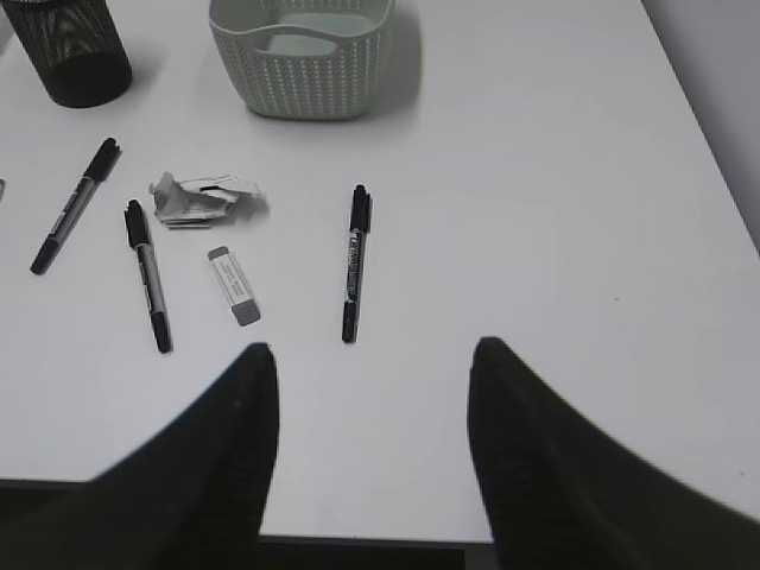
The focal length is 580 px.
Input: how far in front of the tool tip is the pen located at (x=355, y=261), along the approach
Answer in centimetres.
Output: The fingertips would draw even with the pen located at (x=355, y=261) after a forward move of 27.5cm.
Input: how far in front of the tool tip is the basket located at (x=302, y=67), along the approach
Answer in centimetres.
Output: The fingertips would draw even with the basket located at (x=302, y=67) after a forward move of 38.6cm.
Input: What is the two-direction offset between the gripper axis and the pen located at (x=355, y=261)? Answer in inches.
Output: To center the pen located at (x=355, y=261) on the tool axis, the gripper moves 0.4in to the left and 3.8in down.
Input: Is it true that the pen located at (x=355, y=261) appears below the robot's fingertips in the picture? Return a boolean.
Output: False.
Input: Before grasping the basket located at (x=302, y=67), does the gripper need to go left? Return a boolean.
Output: true
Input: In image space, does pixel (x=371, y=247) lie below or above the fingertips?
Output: Pixel (x=371, y=247) appears above the fingertips in the 2D image.
